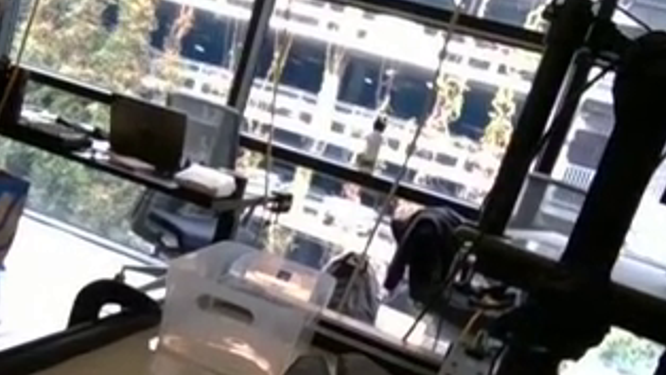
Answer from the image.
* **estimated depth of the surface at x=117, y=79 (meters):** 3.13
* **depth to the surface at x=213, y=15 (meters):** 3.02
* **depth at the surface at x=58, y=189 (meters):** 3.18
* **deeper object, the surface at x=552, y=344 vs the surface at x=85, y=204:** surface at x=85, y=204
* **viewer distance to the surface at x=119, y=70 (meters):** 3.12
